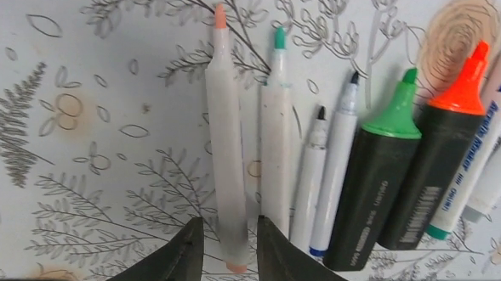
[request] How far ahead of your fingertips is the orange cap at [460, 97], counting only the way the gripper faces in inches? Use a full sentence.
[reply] The forward offset of the orange cap at [460, 97] from the gripper's fingertips along the tool axis is 1.4 inches.
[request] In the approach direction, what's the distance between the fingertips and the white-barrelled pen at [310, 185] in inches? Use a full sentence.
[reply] The gripper's remaining advance to be level with the white-barrelled pen at [310, 185] is 0.5 inches.
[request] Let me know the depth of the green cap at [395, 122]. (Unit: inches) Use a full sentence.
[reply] From the viewpoint of this photo, the green cap at [395, 122] is 5.4 inches away.
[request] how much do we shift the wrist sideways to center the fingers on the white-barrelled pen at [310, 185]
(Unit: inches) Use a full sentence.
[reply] Taken left-right from the claw, the white-barrelled pen at [310, 185] is located 1.4 inches to the right.
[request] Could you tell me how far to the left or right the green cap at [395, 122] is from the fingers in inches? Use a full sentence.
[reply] The horizontal offset in the image from the tool tip to the green cap at [395, 122] is 2.7 inches to the right.
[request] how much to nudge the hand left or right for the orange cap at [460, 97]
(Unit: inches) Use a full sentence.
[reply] Relative to the jaws, the side-to-side position of the orange cap at [460, 97] is 3.8 inches to the right.
